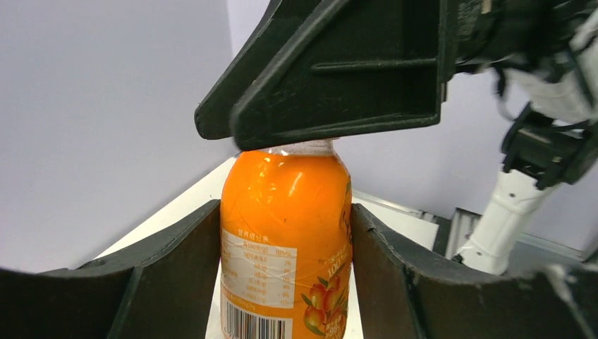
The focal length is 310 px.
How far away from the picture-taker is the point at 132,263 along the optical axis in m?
0.074

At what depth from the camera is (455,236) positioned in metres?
0.770

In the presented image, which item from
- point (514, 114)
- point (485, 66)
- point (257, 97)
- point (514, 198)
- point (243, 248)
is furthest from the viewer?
point (514, 114)

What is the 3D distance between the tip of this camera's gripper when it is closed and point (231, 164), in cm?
93.8

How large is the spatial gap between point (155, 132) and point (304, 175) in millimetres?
775

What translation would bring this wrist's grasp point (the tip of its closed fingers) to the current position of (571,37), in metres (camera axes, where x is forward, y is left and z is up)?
(0.050, -0.186, 0.107)

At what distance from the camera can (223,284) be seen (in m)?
0.127

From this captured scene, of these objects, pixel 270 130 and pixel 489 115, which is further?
pixel 489 115

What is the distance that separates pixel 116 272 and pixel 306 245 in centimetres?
6.6

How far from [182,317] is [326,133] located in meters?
0.072

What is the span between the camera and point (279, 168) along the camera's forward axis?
115 mm

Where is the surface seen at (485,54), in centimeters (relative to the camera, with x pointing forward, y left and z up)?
(17.7, -11.1, 7.0)

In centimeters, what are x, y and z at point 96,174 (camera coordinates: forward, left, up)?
(68.2, 45.2, -0.3)

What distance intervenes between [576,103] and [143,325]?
16.63 inches

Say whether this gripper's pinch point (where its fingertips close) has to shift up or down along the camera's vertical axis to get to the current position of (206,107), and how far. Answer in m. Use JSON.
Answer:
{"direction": "up", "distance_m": 0.044}

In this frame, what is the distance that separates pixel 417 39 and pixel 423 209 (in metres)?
0.857

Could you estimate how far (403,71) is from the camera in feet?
0.381

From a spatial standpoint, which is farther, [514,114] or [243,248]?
[514,114]

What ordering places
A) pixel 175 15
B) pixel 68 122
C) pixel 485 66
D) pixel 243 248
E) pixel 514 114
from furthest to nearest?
pixel 175 15, pixel 514 114, pixel 68 122, pixel 485 66, pixel 243 248

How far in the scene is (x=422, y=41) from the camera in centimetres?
11.1

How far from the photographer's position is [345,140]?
0.911 meters

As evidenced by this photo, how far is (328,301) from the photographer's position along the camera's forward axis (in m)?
0.119

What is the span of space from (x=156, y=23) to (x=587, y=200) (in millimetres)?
1050

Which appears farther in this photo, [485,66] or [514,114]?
[514,114]

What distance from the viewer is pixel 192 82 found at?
0.844 metres

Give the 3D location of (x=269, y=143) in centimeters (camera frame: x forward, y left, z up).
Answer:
(9.6, 0.9, 1.0)

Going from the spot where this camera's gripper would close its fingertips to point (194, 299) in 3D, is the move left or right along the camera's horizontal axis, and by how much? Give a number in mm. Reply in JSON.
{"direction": "left", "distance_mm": 28}
